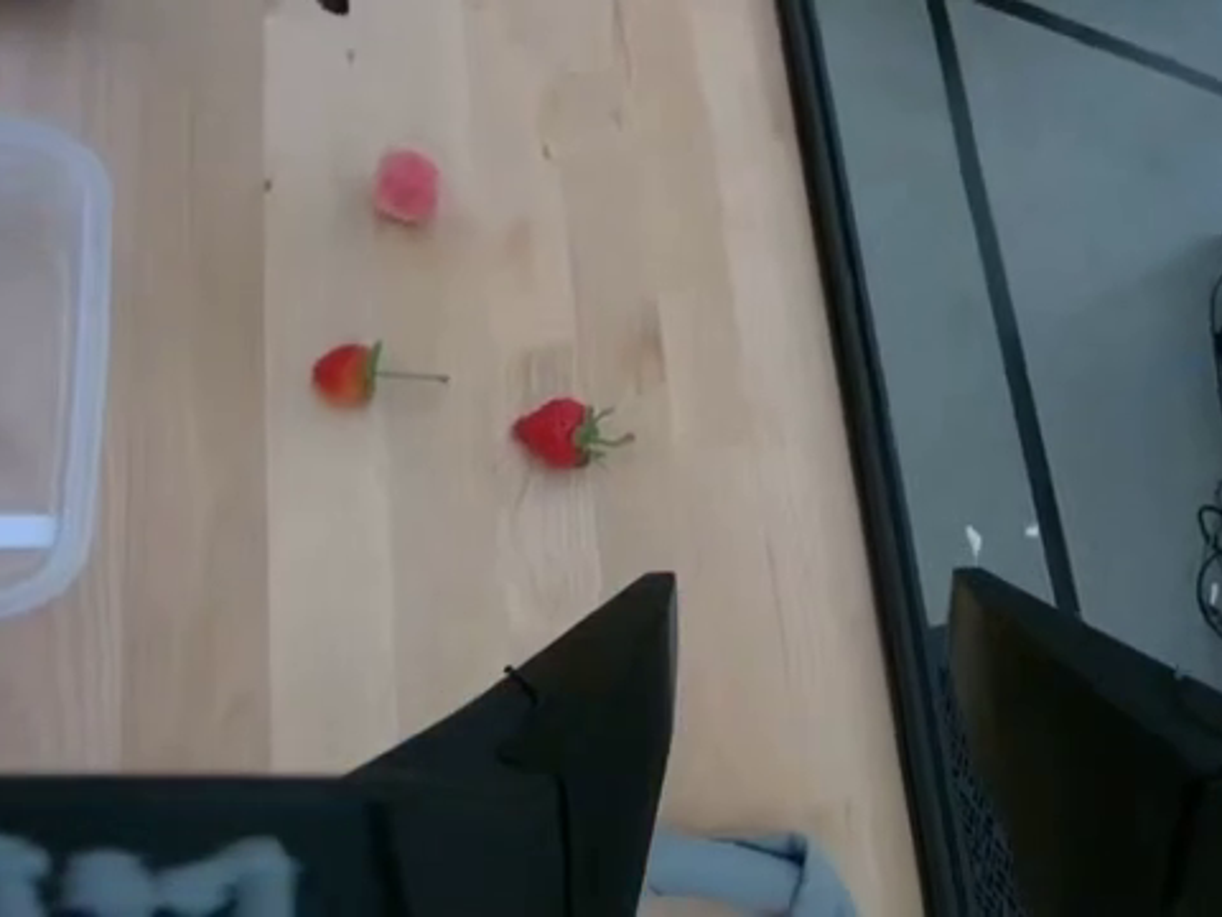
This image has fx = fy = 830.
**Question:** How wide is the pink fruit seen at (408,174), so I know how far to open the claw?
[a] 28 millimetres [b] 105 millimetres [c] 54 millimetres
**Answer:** [a] 28 millimetres

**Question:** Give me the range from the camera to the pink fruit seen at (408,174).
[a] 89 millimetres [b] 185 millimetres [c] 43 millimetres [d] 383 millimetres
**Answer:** [d] 383 millimetres

